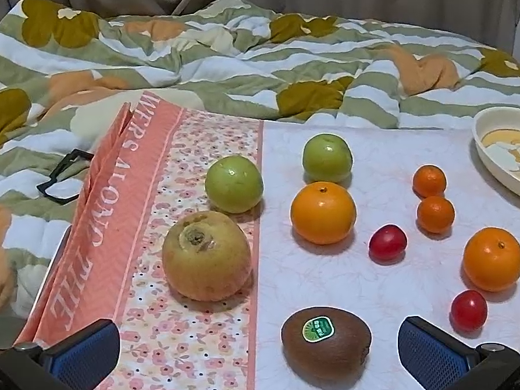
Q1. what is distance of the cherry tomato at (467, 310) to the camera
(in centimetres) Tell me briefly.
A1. The camera is separated from the cherry tomato at (467, 310) by 31.0 centimetres.

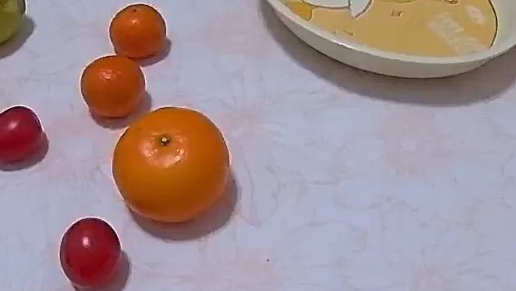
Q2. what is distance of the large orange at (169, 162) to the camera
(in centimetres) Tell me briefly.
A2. The camera is separated from the large orange at (169, 162) by 28.7 centimetres.

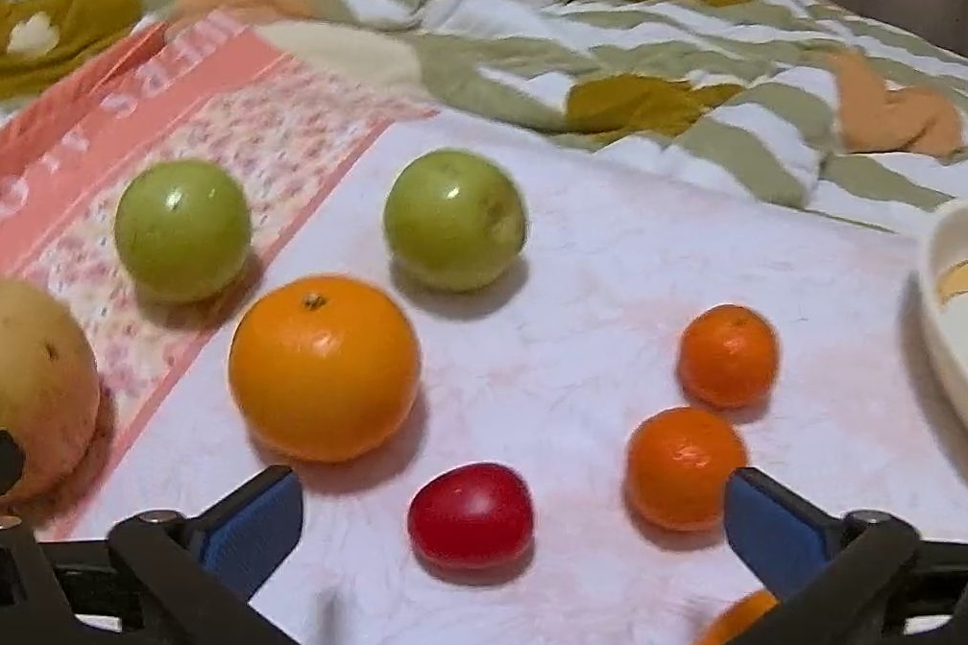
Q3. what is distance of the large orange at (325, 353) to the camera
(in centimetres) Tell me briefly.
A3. The camera is separated from the large orange at (325, 353) by 19.2 centimetres.

